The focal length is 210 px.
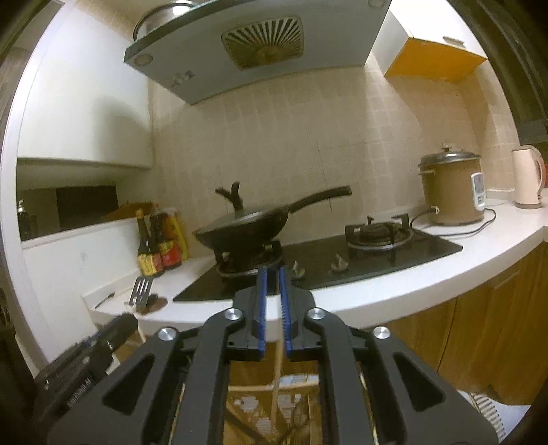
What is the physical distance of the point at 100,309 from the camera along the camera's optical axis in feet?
1.413

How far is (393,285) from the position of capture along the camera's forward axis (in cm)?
32.9

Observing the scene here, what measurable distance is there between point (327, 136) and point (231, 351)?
2.967 feet

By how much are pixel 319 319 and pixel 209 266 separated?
2.436 feet

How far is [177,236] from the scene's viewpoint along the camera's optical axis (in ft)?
3.033

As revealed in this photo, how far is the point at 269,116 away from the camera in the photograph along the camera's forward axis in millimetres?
853

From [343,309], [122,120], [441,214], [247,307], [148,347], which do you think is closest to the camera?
[148,347]

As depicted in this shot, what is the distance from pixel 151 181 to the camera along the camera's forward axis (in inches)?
37.99

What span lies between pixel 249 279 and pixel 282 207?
0.214 m

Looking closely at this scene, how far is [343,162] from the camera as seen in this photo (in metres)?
0.836

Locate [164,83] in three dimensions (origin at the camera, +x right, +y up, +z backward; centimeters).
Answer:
(-44.2, 57.3, -64.2)

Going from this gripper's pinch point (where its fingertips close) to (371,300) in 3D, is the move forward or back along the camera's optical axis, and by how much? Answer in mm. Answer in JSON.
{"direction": "forward", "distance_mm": 178}

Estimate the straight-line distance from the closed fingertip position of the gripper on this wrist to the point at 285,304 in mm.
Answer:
40

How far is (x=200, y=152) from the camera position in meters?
0.922

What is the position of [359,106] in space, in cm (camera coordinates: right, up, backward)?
(38.5, 52.1, -78.3)

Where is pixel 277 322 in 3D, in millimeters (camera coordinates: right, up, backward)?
(7, -168, -330)

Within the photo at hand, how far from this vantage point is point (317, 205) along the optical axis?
0.879 metres

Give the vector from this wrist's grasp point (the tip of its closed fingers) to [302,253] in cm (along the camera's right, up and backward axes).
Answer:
(9.3, -5.8, -52.1)

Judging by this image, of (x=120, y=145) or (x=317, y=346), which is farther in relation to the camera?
(x=120, y=145)

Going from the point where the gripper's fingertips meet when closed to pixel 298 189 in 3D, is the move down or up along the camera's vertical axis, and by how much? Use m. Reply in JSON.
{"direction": "up", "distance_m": 0.178}

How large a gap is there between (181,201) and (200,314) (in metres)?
0.721

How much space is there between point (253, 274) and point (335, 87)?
855 mm

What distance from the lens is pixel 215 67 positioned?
65.9cm

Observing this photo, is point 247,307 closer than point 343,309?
Yes

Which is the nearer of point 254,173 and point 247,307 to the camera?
point 247,307

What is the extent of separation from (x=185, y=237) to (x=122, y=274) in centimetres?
39.4

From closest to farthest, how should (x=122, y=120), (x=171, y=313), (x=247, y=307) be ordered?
(x=247, y=307)
(x=171, y=313)
(x=122, y=120)
